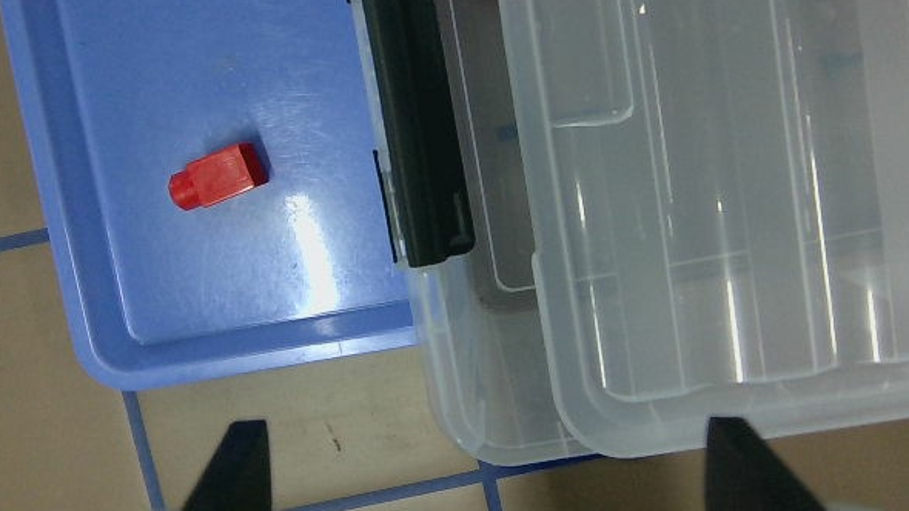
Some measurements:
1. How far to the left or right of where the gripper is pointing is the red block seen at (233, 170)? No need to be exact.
Approximately 15 cm left.
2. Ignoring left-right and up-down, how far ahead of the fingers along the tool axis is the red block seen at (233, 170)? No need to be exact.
31 cm ahead.
